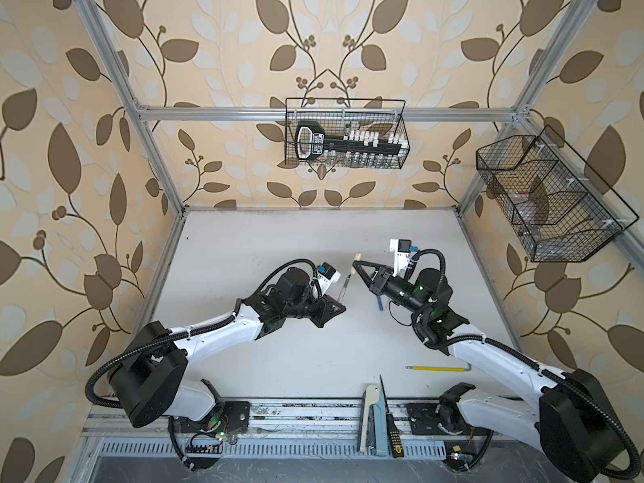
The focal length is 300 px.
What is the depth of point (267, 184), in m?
1.168
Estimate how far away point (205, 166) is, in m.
1.111
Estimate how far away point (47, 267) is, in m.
0.638
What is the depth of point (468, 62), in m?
0.833
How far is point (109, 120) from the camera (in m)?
0.847
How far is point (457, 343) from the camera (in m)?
0.567
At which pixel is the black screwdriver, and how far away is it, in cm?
(396, 445), 69.0 cm
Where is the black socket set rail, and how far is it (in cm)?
(358, 147), 83.5 cm
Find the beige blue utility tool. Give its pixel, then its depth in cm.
(371, 403), 75.1 cm
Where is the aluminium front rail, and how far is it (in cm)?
(204, 431), 66.9 cm
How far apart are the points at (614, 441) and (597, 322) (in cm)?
39.2
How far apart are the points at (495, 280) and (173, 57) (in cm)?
126.7
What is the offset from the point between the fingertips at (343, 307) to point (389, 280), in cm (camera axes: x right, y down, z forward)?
9.5, -8.4, -9.3
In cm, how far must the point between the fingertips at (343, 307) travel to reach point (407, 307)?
17.6
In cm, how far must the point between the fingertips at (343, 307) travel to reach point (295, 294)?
19.6
